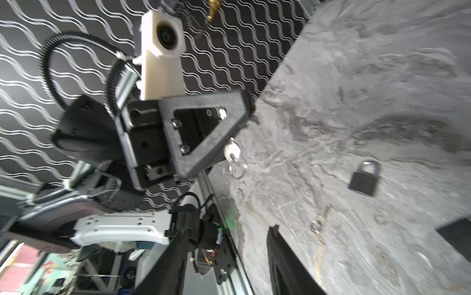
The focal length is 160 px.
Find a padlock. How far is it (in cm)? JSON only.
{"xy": [363, 180], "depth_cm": 25.5}
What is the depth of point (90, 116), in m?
0.178
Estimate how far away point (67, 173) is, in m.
0.533
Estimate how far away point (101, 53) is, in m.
0.466
